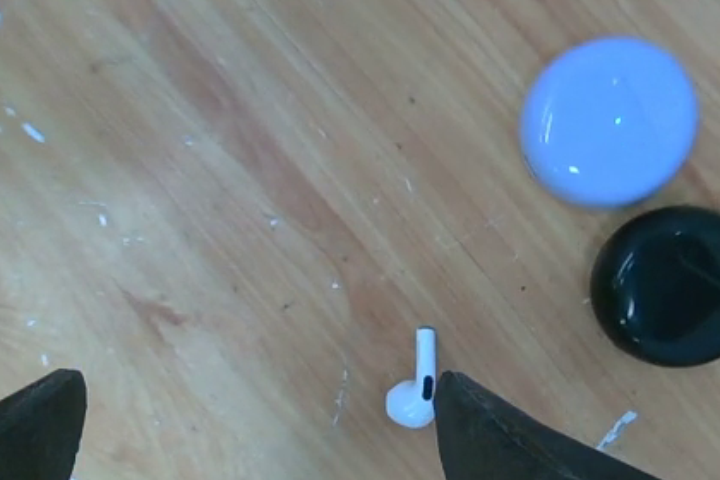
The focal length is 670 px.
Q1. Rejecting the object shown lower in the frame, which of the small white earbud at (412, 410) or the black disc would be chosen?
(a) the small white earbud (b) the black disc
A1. b

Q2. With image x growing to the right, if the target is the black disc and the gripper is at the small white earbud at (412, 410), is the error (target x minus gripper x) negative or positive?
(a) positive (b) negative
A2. a

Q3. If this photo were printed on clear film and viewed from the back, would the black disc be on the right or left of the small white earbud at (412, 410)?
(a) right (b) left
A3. b

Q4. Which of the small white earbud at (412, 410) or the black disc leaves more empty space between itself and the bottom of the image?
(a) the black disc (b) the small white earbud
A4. a

